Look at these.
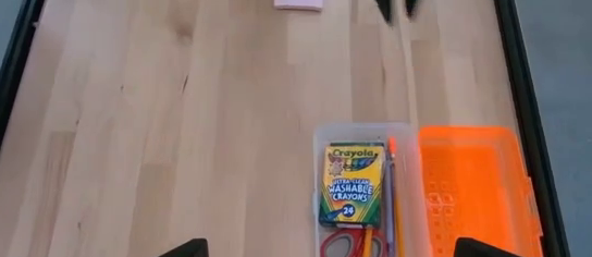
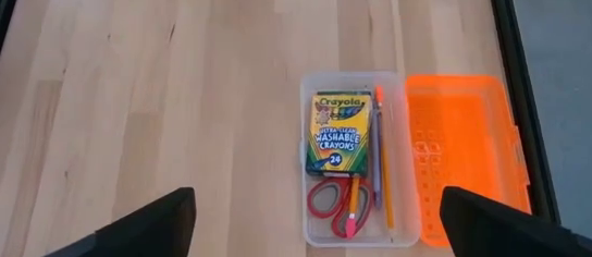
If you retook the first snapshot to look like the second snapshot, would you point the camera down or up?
down
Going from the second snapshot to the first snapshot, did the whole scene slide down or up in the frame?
down
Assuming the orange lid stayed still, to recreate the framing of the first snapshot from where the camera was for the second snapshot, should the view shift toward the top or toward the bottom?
toward the top
